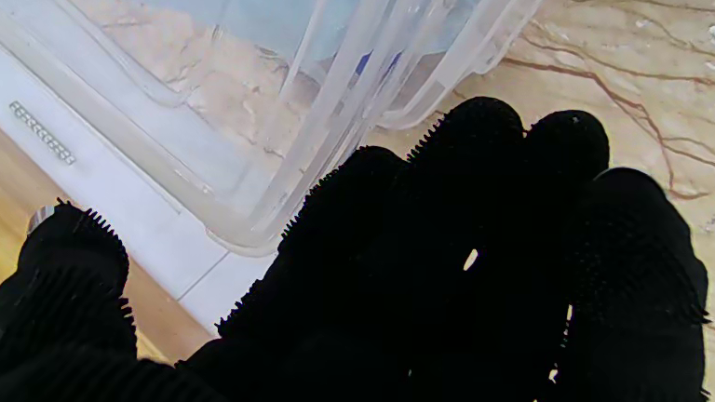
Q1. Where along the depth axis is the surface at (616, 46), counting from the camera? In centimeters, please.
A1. 19.5

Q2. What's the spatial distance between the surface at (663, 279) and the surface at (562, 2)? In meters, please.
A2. 0.134

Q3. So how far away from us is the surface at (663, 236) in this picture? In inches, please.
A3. 3.8

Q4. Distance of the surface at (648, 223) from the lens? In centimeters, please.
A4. 9.8

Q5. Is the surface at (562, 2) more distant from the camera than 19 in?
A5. no

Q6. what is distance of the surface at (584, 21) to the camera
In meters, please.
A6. 0.195

